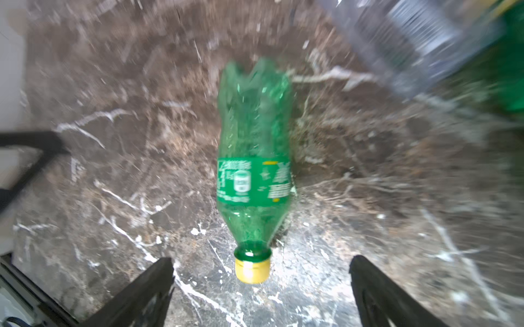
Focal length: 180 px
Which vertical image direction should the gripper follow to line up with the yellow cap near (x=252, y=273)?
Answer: down
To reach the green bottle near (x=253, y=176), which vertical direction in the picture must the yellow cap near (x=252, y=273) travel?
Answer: up
